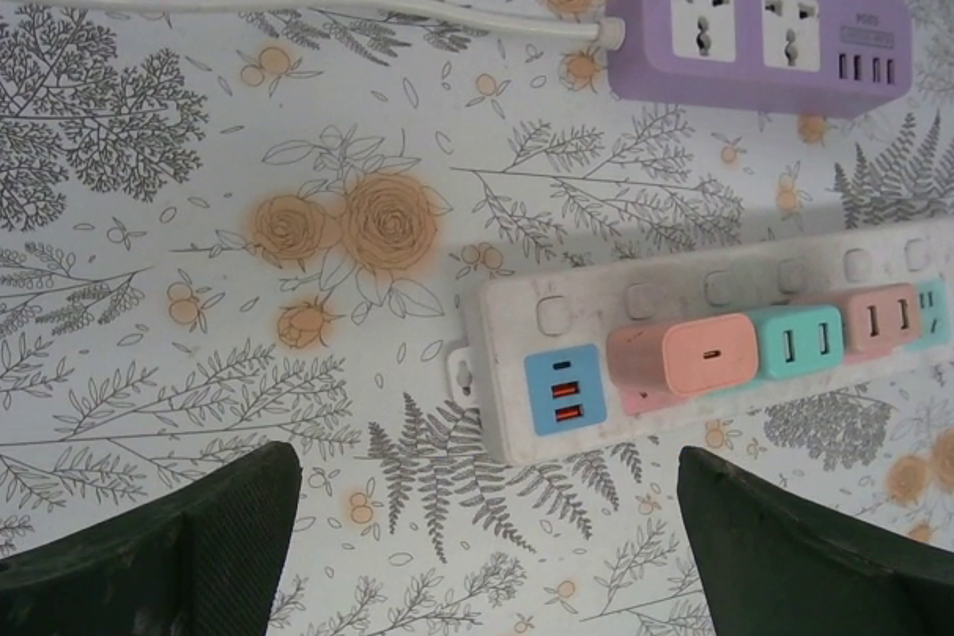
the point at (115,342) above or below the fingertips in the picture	above
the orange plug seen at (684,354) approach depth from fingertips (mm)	73
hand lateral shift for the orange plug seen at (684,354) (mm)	right: 73
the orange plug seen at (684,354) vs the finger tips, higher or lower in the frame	higher
